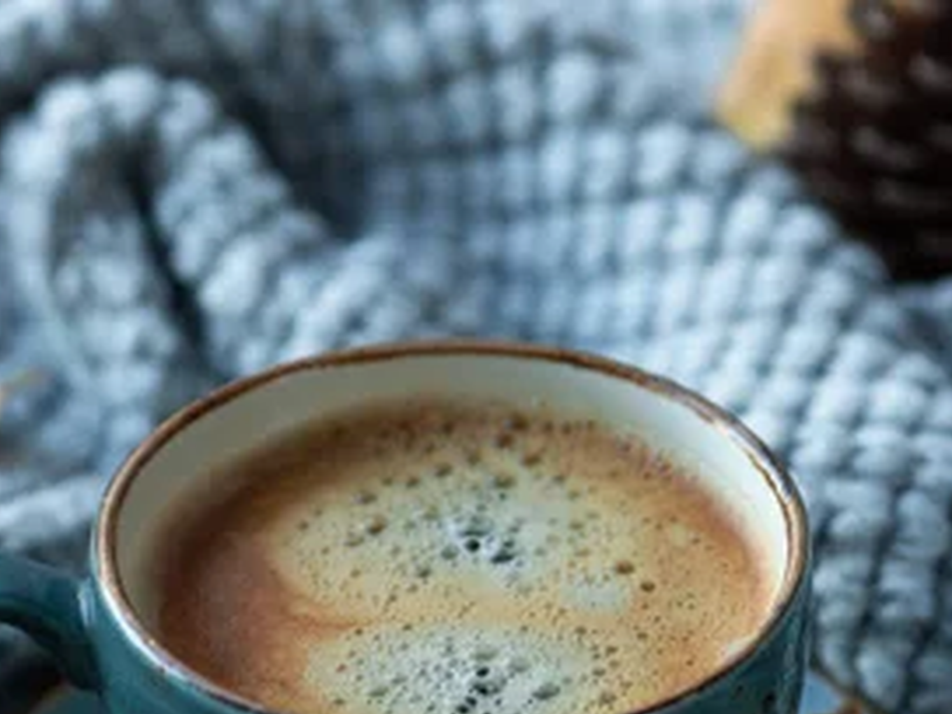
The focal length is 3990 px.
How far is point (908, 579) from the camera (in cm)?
57.5
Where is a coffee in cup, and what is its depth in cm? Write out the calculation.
Location: (460, 575)
Endpoints: (166, 575), (782, 568)
Span in the image = sqrt((782 - 166)^2 + (575 - 568)^2) = 616 px
Actual span ≈ 8.2 cm
Distance from the camera = focal length * actual span / span in the image = 3990 * 8.2 / 616 = 53.1 cm
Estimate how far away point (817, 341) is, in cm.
60.3
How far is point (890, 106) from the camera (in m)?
0.67
